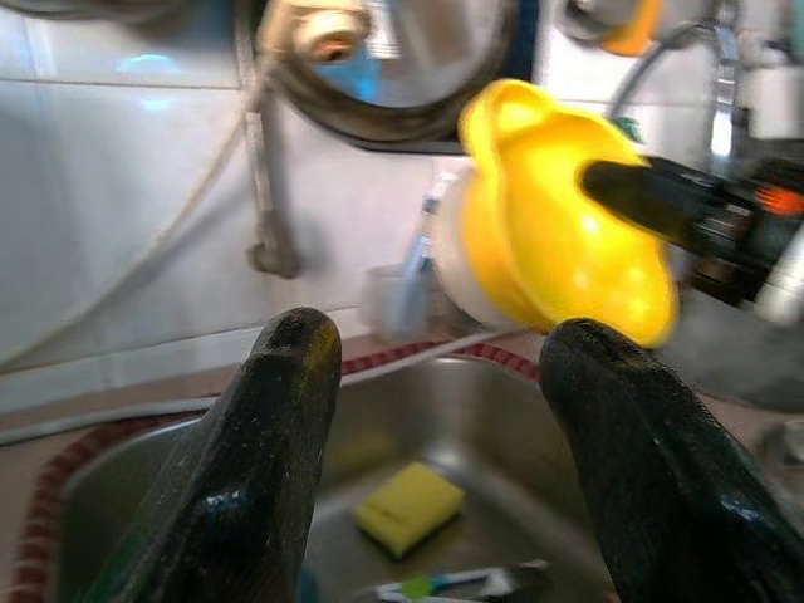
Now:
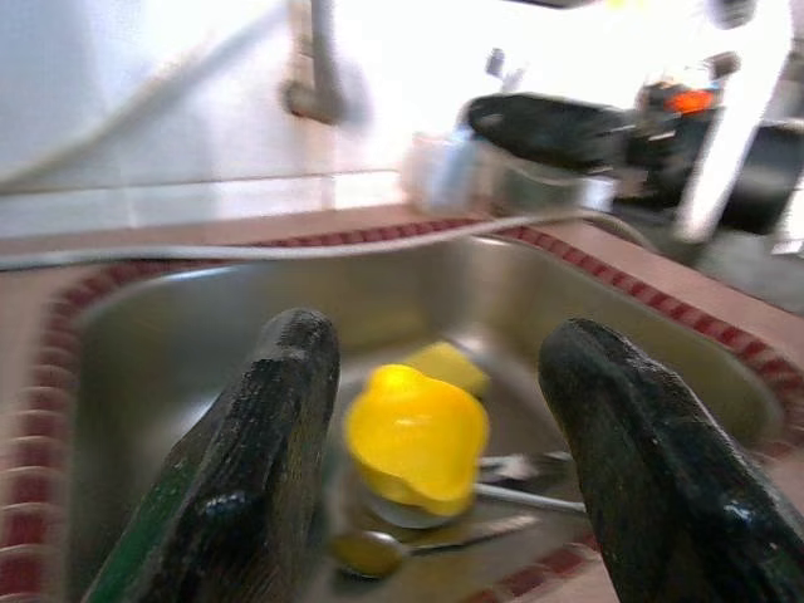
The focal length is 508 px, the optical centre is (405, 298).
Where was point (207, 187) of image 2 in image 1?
[188, 343]
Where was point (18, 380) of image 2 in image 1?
[9, 555]
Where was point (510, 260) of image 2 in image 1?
[470, 377]
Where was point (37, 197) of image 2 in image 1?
[31, 372]
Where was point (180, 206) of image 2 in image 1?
[162, 363]
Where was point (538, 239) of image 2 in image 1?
[493, 354]
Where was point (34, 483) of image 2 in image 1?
out of view
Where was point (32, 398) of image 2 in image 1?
[18, 575]
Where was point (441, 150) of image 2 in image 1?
[395, 281]
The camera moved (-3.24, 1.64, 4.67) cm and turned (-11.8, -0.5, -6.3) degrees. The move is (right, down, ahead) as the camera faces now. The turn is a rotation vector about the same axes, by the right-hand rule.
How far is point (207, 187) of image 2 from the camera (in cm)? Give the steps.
Match in image 1: (188, 343)
Lens distortion: small
With the camera's turn undone = (188, 343) rotated by (11.8, 0.5, 6.3) degrees = (194, 214)
Disparity in y = 214 - 187 = 27 px
Pixels from centre = 214 - 298 = -84 px
Depth = (focal length × move down - pixels from centre × move ahead) / disparity = (508 × 1.64 - (-84) × 4.67) / 27 = (833.12 - (-392.28)) / 27 = 1225.4 / 27 = 45.4 cm
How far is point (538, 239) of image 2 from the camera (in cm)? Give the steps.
Match in image 1: (493, 354)
Lens distortion: small
With the camera's turn undone = (493, 354) rotated by (11.8, 0.5, 6.3) degrees = (496, 259)
Disparity in x = 496 - 538 = -42 px
Pixels from centre = 496 - 405 = 91 px
Depth = (focal length × move right - pixels from centre × move ahead) / disparity = (508 × (-3.24) - 91 × 4.67) / (-42) = (-1645.92 - 424.97) / (-42) = -2070.89 / (-42) = 49.3 cm
